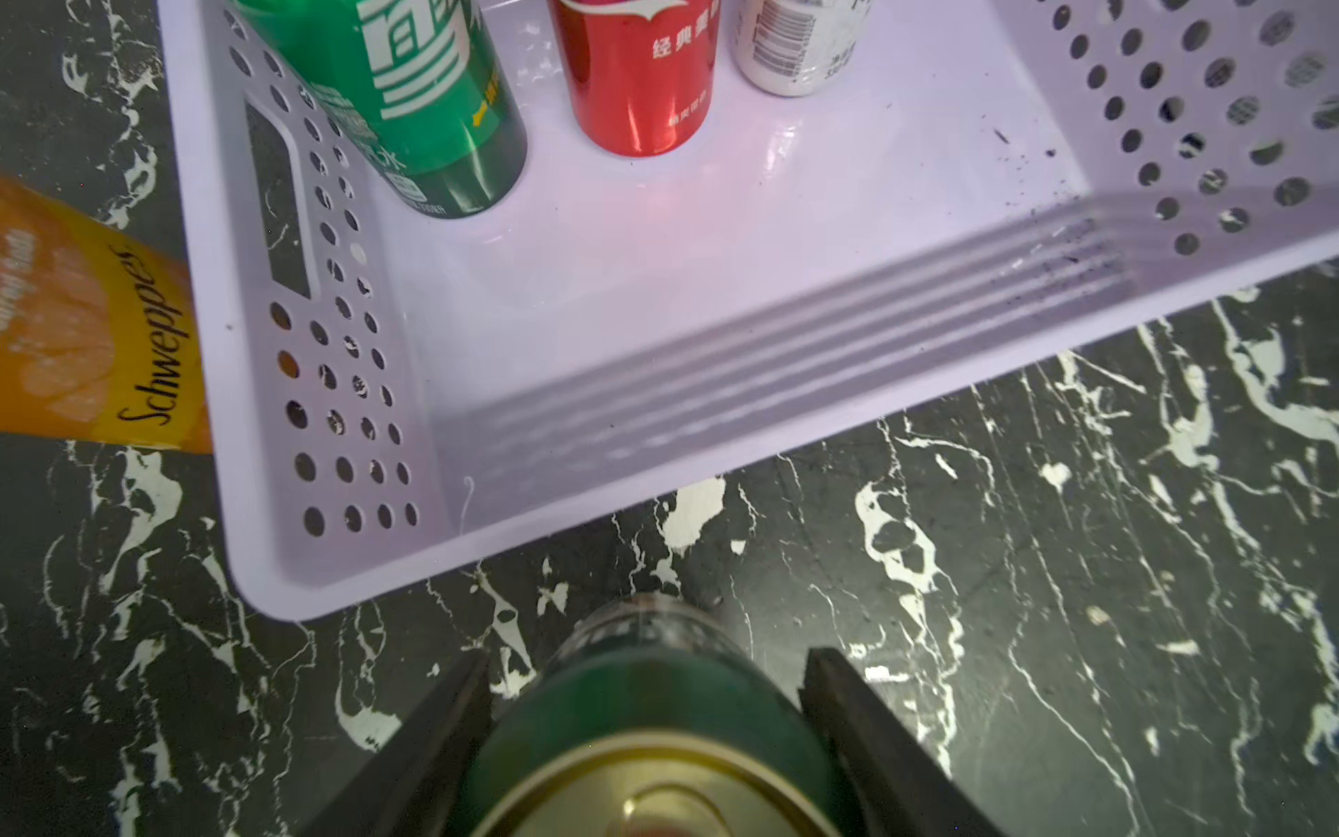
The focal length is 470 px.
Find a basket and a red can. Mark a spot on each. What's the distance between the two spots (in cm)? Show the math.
Basket: pixel (1048, 169), depth ~ 21.2 cm
Red can: pixel (639, 47), depth ~ 16.2 cm
Gap in the image plane ~ 18.4 cm
Depth gap = 21.2 - 16.2 = 5.0 cm
Straight-line distance = sqrt(gap in the image plane**2 + depth gap**2) = sqrt(18.4**2 + 5.0**2) = 19.1 cm
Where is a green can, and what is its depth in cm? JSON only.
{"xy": [397, 62], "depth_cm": 13.9}
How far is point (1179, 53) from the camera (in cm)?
16.8
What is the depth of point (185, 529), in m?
0.199
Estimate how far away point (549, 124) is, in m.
0.224
